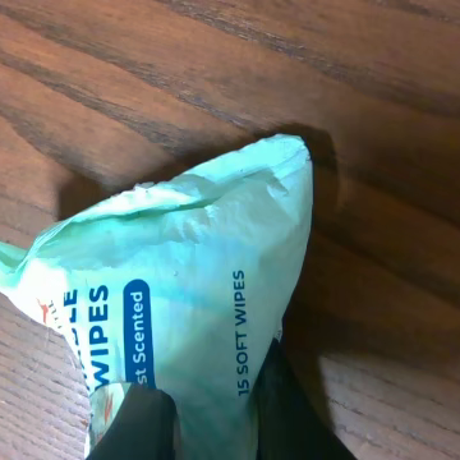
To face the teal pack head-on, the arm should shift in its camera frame up.
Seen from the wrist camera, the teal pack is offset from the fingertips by 0.8 centimetres to the left.
